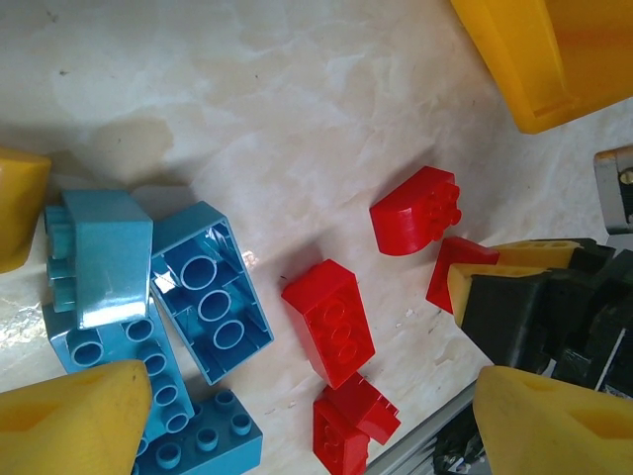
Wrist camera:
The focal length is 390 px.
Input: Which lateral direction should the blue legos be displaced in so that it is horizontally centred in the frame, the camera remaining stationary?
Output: right
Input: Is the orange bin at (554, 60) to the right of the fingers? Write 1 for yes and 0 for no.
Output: 1
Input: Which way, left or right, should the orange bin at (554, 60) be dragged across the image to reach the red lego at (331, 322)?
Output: left
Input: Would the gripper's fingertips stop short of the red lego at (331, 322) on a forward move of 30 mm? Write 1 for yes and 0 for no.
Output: 1
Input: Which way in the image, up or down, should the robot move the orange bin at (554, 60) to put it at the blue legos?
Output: down
